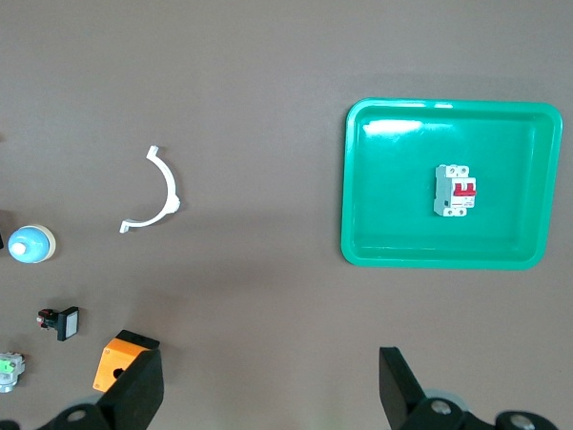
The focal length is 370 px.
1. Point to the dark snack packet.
not in view
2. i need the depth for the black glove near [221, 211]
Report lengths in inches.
not visible
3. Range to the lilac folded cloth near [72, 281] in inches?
not found
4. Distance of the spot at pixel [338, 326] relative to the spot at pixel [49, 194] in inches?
21.1 in
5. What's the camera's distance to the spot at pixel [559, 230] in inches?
23.7 in
